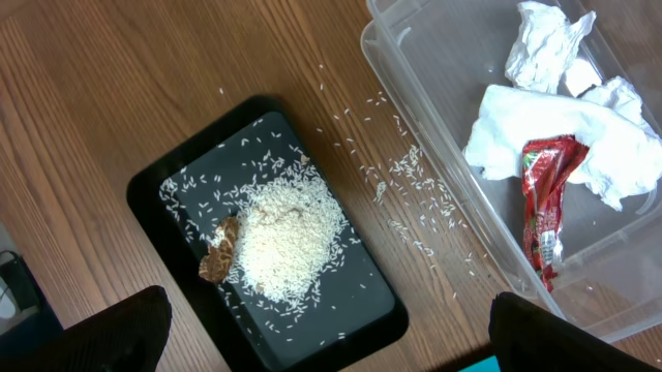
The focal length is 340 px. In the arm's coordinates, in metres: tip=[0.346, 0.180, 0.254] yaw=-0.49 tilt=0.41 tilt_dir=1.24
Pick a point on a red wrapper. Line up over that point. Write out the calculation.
Red wrapper: at (552, 156)
Where the gripper would land: (348, 205)
Gap right in the picture ≈ 0.183 m
Gap up in the picture ≈ 0.052 m
Picture right, in the arm's axes = (cos(yaw), sin(yaw)) = (cos(-0.49), sin(-0.49)) = (0.882, -0.471)
Picture up, in the arm's axes = (-sin(yaw), cos(yaw)) = (0.471, 0.882)
Move = gap right · picture right + gap up · picture up = 0.183 · (0.882, -0.471) + 0.052 · (0.471, 0.882) = (0.186, -0.040) m
Target = tip + move = (0.346, 0.180) + (0.186, -0.040) = (0.532, 0.140) m
Distance to move = √(0.186² + (-0.040)²) = 0.190 m
Lined up already (within 0.02 m)? 0.190 ≥ 0.02, so no
